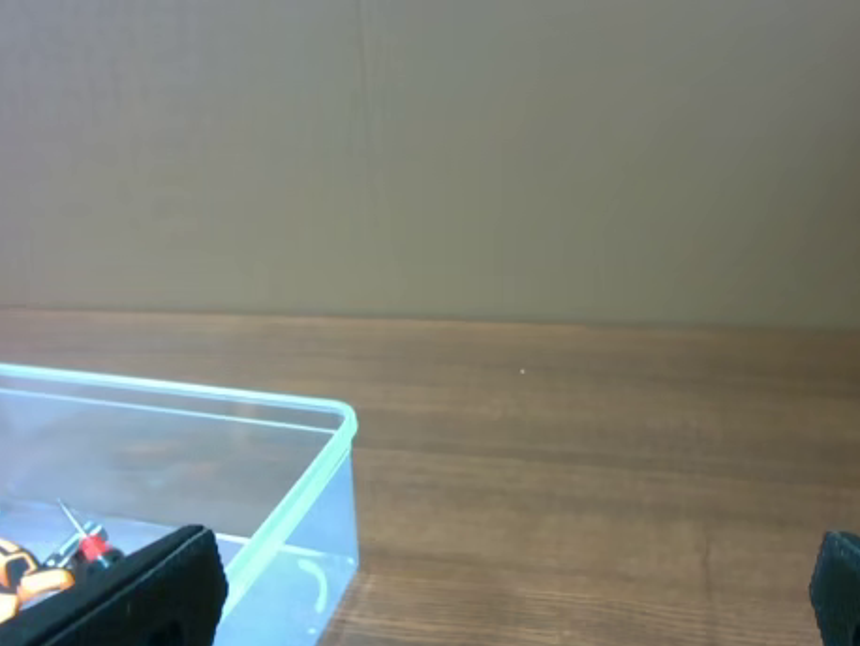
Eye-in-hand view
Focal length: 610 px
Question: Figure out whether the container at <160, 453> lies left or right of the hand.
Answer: Left

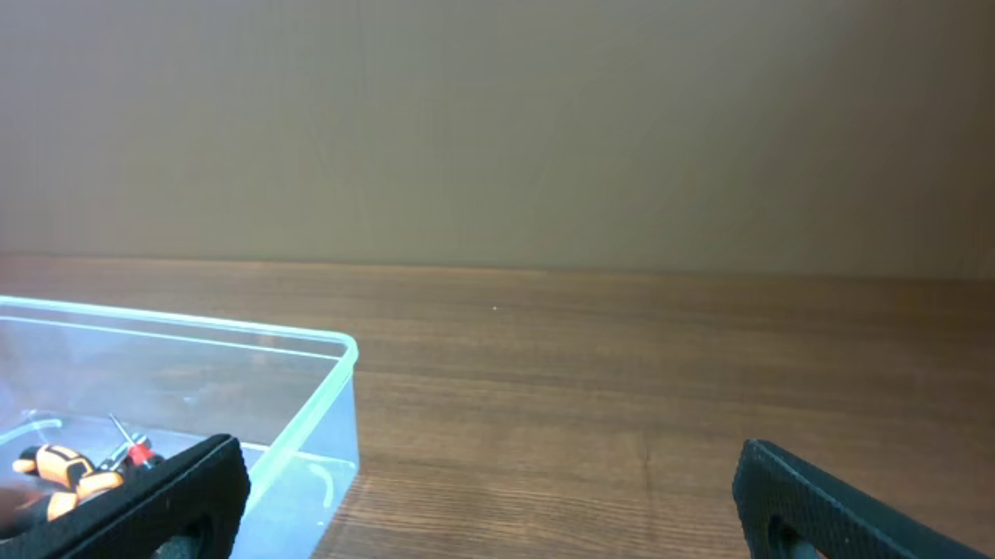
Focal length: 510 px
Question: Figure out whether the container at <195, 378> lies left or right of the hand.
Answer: Left

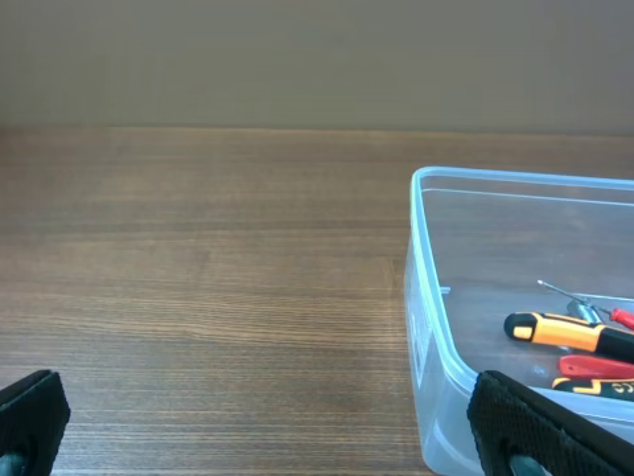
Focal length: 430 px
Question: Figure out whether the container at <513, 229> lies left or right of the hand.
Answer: Right

